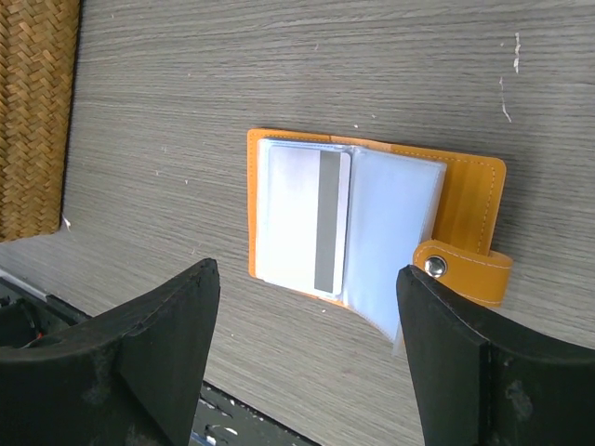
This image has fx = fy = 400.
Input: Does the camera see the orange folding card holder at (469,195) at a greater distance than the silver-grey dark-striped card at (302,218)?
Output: no
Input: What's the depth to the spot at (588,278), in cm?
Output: approx. 17.6 cm
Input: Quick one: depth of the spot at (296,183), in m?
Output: approx. 0.243 m
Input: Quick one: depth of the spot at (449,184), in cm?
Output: approx. 18.0 cm
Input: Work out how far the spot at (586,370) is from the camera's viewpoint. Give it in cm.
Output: approx. 4.5 cm
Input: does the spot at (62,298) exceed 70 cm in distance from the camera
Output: no
